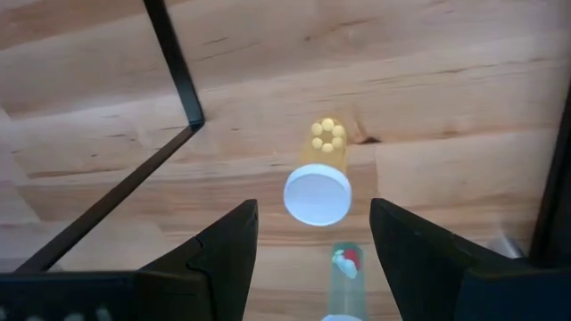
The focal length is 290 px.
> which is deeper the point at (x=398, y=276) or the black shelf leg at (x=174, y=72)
The black shelf leg at (x=174, y=72)
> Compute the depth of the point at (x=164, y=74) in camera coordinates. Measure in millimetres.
167 mm
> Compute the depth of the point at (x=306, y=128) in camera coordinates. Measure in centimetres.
16.9 cm
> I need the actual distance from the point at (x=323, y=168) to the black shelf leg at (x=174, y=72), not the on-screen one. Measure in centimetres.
10.9 cm
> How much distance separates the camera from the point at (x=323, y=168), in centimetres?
11.3 cm
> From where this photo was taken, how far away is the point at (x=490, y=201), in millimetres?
170 mm
